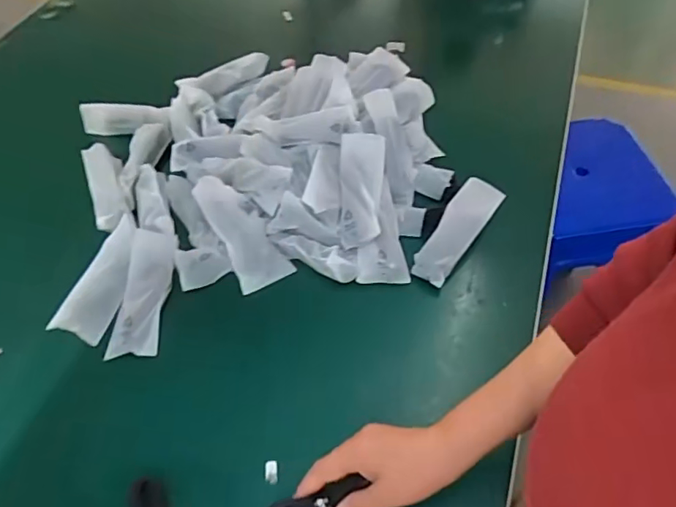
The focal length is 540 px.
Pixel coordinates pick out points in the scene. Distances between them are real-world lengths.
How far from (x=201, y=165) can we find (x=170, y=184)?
5.4 centimetres

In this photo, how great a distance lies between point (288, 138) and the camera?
2.367 ft

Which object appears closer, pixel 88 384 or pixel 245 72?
pixel 88 384

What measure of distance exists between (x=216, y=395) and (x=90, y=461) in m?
0.130

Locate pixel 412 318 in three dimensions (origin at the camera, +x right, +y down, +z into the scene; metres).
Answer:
(0.084, 0.074, 0.613)

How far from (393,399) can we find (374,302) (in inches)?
4.55

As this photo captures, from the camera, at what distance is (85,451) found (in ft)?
1.727

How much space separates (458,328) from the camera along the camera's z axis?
603mm

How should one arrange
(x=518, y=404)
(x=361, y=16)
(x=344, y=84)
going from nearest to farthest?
(x=518, y=404) → (x=344, y=84) → (x=361, y=16)

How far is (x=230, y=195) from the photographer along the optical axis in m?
0.675

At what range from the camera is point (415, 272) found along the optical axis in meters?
0.638

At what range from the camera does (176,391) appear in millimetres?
554

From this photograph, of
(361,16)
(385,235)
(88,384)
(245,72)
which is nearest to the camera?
(88,384)

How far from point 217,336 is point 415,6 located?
0.946 meters

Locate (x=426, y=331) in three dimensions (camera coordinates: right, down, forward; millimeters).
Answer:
(99, 87, 603)

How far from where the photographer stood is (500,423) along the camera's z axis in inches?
16.57

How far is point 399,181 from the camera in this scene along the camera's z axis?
0.716 m

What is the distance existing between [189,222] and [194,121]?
18.0 cm

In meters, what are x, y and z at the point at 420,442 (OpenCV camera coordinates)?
(0.068, 0.155, 0.442)

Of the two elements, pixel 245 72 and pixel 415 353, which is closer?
pixel 415 353

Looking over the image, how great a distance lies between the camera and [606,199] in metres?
1.008

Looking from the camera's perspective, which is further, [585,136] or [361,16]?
[361,16]

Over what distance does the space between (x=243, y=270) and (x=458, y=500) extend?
34.0 cm
